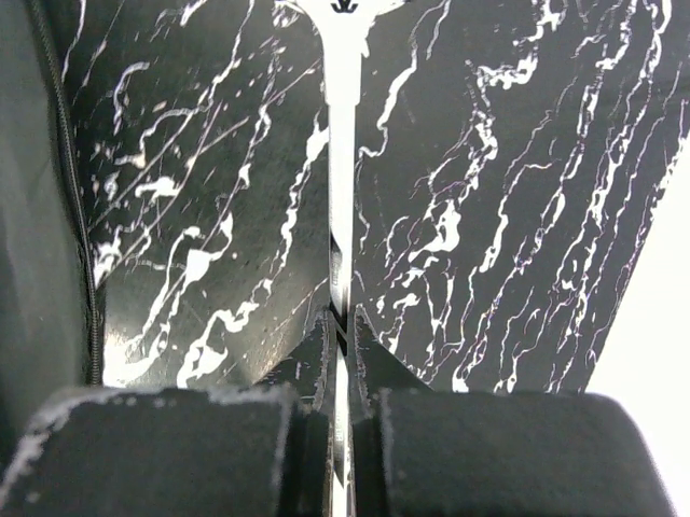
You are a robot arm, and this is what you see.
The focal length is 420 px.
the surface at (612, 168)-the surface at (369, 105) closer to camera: The surface at (369, 105).
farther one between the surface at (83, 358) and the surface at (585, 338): The surface at (585, 338).
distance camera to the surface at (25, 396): 22.4 centimetres.
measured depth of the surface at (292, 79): 26.0 centimetres.
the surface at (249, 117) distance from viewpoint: 25.3 centimetres.
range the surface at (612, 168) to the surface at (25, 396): 50.2 centimetres.
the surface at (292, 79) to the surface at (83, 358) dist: 20.4 centimetres.
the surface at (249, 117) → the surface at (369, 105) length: 8.3 centimetres.
